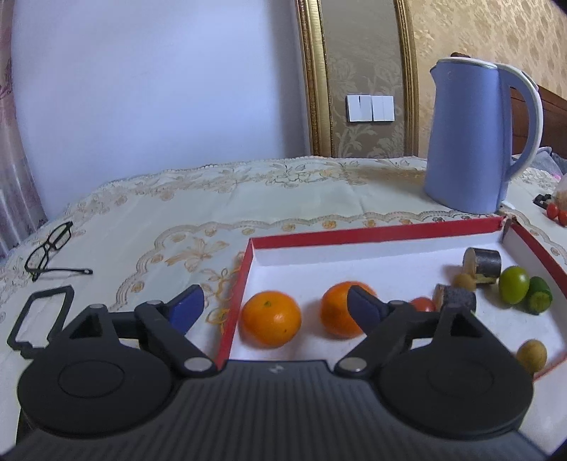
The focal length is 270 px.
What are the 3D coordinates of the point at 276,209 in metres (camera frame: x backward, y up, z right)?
(-0.394, 0.023, 0.002)

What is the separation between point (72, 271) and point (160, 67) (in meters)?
0.773

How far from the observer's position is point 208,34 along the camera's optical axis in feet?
2.321

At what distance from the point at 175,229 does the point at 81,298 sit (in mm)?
171

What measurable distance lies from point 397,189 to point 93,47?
1.107m

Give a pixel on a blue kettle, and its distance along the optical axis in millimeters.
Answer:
[475, 138], 280 millimeters

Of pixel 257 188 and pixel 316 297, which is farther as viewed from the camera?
pixel 257 188

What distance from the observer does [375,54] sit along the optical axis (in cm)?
70.3

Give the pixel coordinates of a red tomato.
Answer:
(422, 304)

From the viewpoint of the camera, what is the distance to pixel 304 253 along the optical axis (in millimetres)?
266

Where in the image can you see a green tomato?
(514, 284)

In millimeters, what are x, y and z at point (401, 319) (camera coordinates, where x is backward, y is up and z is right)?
(-81, -33, 44)

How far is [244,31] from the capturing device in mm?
716

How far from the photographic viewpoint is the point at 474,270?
0.189m

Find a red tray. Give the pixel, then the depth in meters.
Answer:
(372,236), 0.256 meters

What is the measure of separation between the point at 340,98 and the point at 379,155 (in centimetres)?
24.4

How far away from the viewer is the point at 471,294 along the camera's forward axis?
0.504 ft

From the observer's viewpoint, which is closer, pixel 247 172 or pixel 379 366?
pixel 379 366

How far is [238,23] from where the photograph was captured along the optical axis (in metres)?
0.701

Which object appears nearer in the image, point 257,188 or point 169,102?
point 257,188

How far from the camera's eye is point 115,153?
850 millimetres
